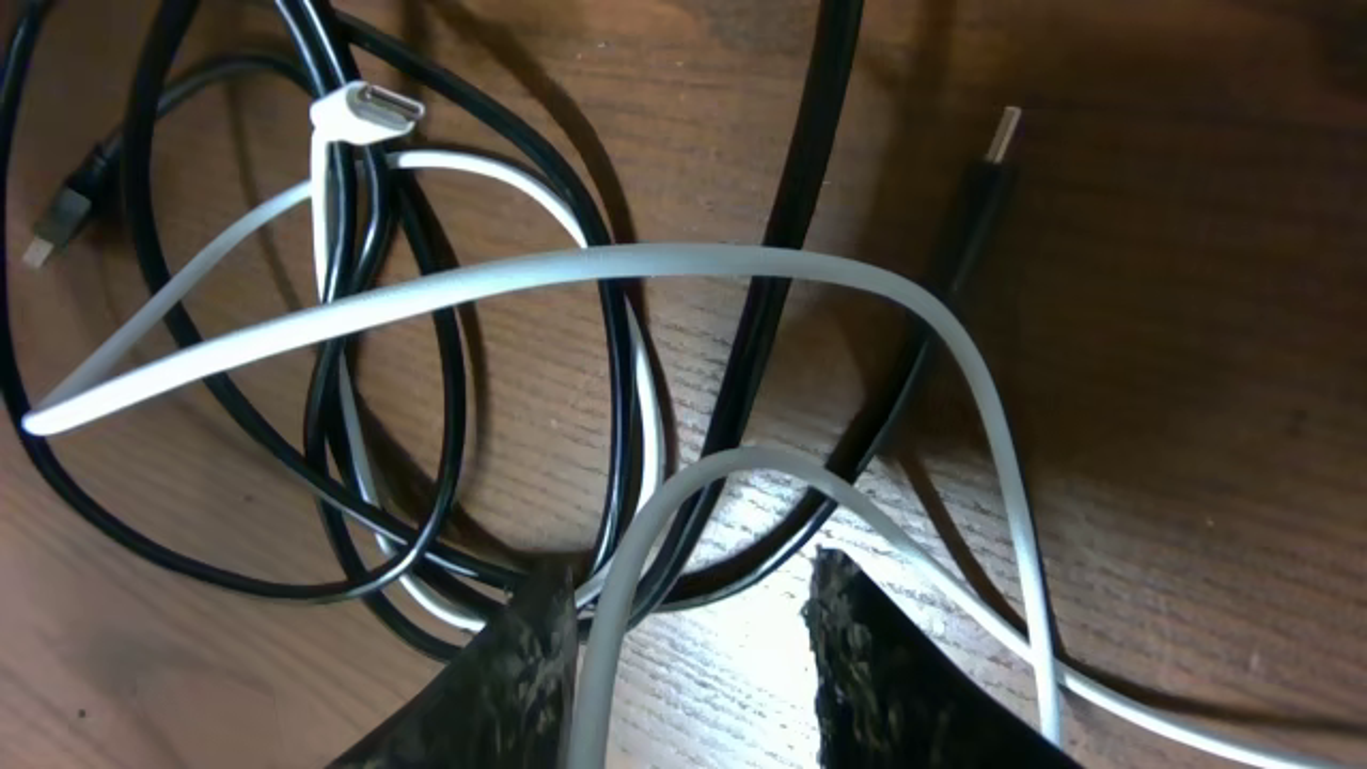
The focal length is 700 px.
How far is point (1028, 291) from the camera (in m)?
0.101
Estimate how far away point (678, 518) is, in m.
0.125
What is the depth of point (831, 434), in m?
0.117
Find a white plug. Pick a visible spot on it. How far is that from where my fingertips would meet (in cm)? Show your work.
Where the fingertips would meet: at (675, 635), depth ≈ 9.5 cm
White plug: at (364, 116), depth ≈ 11.5 cm
Forward = object depth − fingertip depth = 11.5 − 9.5 = 2.0 cm
Right of the fingertips ≈ -5.2 cm
Down from the fingertips ≈ -7.9 cm
Straight-line distance = √(forward² + right² + down²) = √(2.0² + (-5.2)² + (-7.9)²) = 9.7 cm
